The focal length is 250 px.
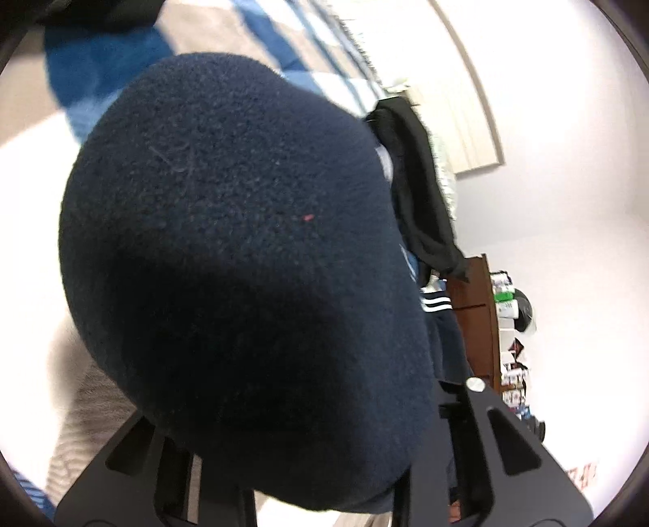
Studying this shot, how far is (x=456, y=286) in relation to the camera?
1227 mm

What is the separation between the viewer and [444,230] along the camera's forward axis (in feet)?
1.835

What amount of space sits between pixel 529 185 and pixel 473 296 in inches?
43.91

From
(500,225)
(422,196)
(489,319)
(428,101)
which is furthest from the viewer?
(500,225)

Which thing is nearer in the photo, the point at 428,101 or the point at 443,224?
the point at 443,224

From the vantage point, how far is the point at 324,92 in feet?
1.412

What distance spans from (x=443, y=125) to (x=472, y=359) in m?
1.420

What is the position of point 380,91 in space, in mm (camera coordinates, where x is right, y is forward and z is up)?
(278, 960, 816)

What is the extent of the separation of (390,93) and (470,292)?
115.9cm

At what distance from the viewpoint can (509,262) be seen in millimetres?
1585

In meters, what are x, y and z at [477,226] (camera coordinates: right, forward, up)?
(1.266, 1.731, 0.289)

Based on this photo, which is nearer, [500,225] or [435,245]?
[435,245]

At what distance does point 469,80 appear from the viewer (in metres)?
1.059

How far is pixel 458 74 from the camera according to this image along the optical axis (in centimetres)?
106.1

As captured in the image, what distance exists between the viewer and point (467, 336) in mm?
970

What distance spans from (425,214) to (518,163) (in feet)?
4.978

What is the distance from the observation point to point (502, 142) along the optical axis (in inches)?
48.70
